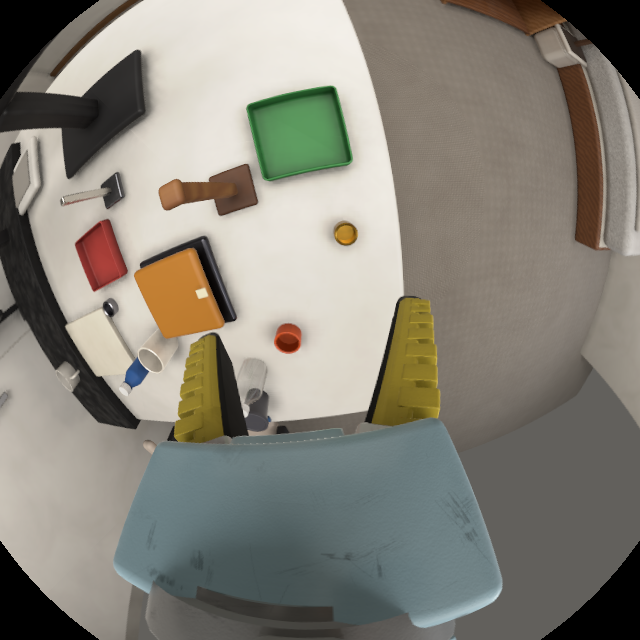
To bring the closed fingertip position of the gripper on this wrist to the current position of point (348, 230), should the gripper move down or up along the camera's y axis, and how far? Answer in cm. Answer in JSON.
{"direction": "up", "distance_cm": 15.0}

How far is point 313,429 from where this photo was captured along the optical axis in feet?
6.188

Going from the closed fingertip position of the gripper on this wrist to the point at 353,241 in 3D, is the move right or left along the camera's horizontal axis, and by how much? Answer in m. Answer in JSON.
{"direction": "right", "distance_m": 0.057}

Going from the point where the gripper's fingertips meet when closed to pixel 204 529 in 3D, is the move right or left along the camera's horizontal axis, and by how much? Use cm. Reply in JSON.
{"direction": "left", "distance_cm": 1.6}

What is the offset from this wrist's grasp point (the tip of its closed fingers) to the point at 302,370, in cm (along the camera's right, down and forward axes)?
(-3.1, 10.1, 36.2)

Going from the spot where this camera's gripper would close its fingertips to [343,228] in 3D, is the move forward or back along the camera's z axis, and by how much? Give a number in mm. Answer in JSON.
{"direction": "forward", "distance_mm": 206}

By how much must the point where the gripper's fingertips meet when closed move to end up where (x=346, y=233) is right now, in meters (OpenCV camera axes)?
(0.049, -0.145, 0.211)

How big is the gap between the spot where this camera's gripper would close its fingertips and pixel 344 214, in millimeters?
266

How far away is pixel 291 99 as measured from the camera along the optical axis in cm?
23.4

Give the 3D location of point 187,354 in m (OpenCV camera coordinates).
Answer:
(-0.309, 0.080, 0.482)

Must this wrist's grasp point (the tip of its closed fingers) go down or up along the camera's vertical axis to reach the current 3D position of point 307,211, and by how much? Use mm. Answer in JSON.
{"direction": "up", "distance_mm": 177}

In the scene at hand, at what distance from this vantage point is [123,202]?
297 millimetres

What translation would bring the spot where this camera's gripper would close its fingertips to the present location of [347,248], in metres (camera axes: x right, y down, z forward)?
(0.052, -0.125, 0.226)

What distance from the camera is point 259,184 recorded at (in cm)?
31.0

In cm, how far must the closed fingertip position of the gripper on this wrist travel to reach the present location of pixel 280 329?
29.4

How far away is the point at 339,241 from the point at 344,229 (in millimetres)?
29

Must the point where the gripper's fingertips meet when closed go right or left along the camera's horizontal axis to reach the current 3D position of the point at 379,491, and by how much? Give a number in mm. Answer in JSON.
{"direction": "right", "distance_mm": 18}

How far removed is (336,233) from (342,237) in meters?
0.028

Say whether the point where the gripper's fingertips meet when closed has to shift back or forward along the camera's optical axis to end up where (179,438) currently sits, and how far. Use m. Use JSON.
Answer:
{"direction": "back", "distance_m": 0.074}

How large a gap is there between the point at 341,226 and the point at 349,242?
0.091 ft
